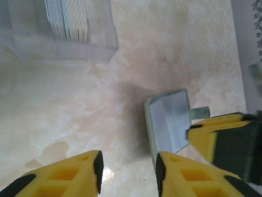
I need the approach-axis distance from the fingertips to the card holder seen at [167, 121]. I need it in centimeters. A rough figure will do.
14 centimetres
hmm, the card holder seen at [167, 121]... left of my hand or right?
Right
